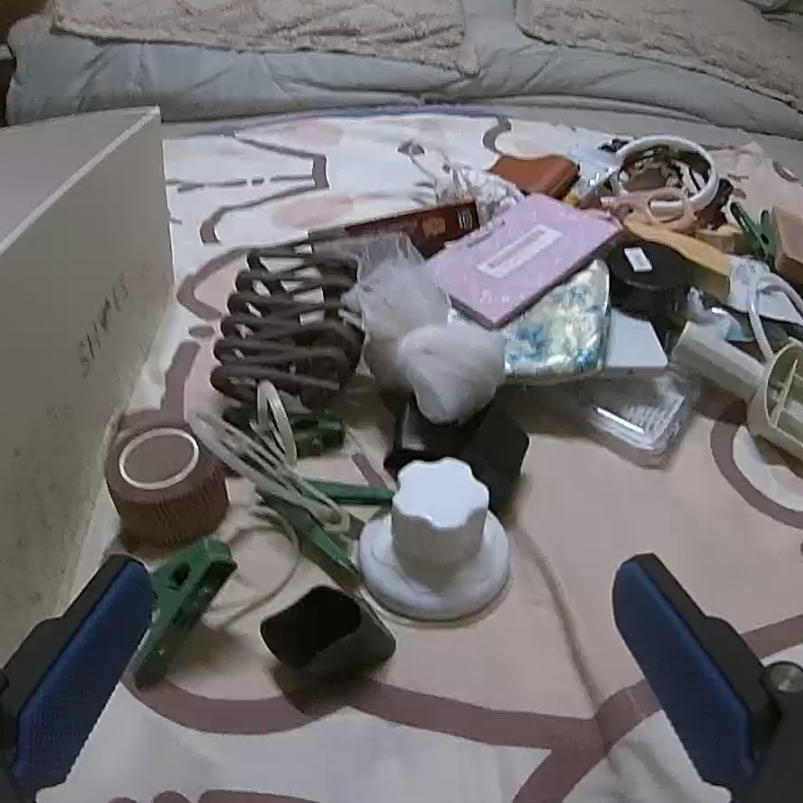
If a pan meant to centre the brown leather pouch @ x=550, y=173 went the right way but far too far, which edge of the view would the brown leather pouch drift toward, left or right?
left
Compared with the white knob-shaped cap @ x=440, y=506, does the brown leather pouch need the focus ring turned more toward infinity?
yes
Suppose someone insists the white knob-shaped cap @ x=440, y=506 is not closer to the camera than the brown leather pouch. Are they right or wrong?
wrong
